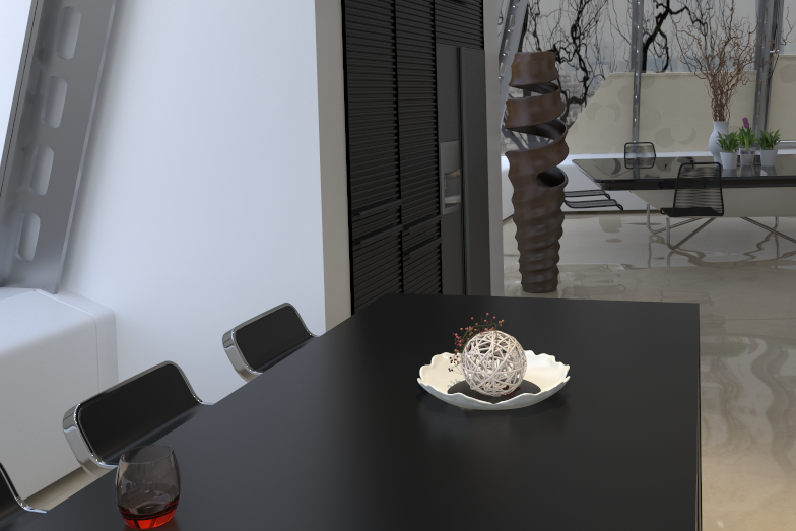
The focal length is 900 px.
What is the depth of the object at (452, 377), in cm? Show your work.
Edge pixels: (418, 381), (570, 377)
Real size ≈ 33.4 cm
Size in pixels = sqrt((570 - 418)^2 + (381 - 377)^2) = 152 px
Depth = focal length * real size / size in pixels = 900 * 33.4 / 152 = 197.8 cm
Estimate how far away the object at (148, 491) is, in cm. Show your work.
Edge pixels: (147, 445), (147, 528)
Real size ≈ 13.1 cm
Size in pixels = 528 - 445 = 83 px
Depth = focal length * real size / size in pixels = 900 * 13.1 / 83 = 142.0 cm
